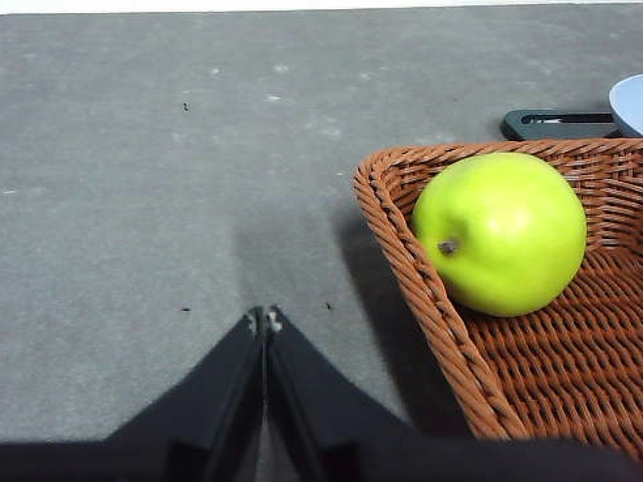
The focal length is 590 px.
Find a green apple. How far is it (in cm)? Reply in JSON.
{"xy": [497, 220], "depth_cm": 24.5}
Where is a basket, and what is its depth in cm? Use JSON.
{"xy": [578, 369], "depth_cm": 26.0}
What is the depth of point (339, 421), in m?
0.083
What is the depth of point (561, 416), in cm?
24.0
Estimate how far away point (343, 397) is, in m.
0.089
